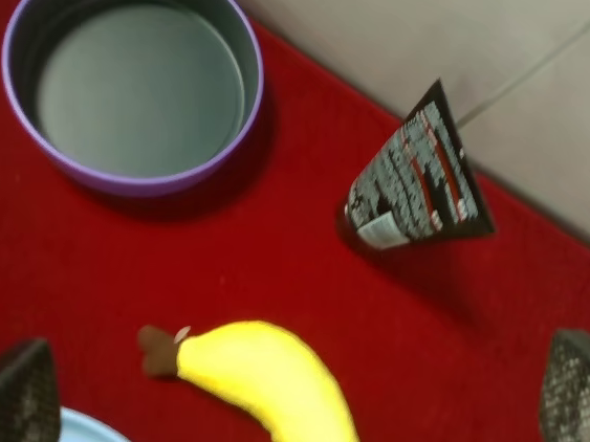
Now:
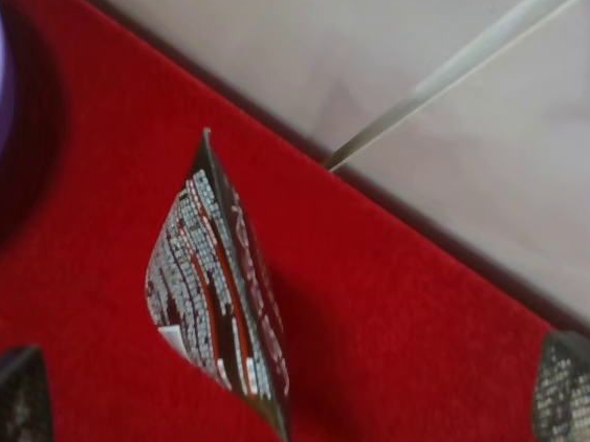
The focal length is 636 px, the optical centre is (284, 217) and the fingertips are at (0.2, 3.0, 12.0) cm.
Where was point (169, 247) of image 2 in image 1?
[390, 161]
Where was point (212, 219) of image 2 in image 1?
[435, 129]
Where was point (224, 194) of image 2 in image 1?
[446, 113]
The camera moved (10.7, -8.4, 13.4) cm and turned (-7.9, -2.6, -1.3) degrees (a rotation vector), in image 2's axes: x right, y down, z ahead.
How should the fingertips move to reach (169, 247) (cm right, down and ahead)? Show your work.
Same point in image 1: (390, 161)
Lens distortion: small
Without the rotation = (390, 161) rotated by (7.9, 2.6, 1.3) degrees = (425, 73)
Shift in x = 425 - 169 = 256 px
Pixels from centre = 425 - 284 = 141 px
Depth = (focal length · move right - pixels from centre · move ahead) / shift = (636 · 10.7 - 141 · 13.4) / 256 = (6805.2 - 1889.4) / 256 = 4915.8 / 256 = 19.2 cm
Right of the camera = (x - centre x) · depth / focal length = (169 - 284) · 19.2 / 636 = -3.5 cm
Down from the camera = (y - centre y) · depth / focal length = (247 - 217) · 19.2 / 636 = 0.9 cm
Offset = (right, down, depth) - fingertips = (-3.5, 0.9, 19.2) - (0.2, 3.0, 12.0) = (-3.7, -2.1, 7.2) cm
Between the fingers? no
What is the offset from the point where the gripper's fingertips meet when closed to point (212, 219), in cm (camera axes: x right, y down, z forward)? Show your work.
Same point in image 1: (435, 129)
Lens distortion: small
Without the rotation = (435, 129) rotated by (7.9, 2.6, 1.3) degrees = (474, 40)
Shift in x = 474 - 212 = 262 px
Pixels from centre = 474 - 284 = 190 px
Depth = (focal length · move right - pixels from centre · move ahead) / shift = (636 · 10.7 - 190 · 13.4) / 262 = (6805.2 - 2546) / 262 = 4259.2 / 262 = 16.3 cm
Right of the camera = (x - centre x) · depth / focal length = (212 - 284) · 16.3 / 636 = -1.8 cm
Down from the camera = (y - centre y) · depth / focal length = (219 - 217) · 16.3 / 636 = 0.1 cm
Offset = (right, down, depth) - fingertips = (-1.8, 0.1, 16.3) - (0.2, 3.0, 12.0) = (-2.0, -2.9, 4.3) cm
Between the fingers? no
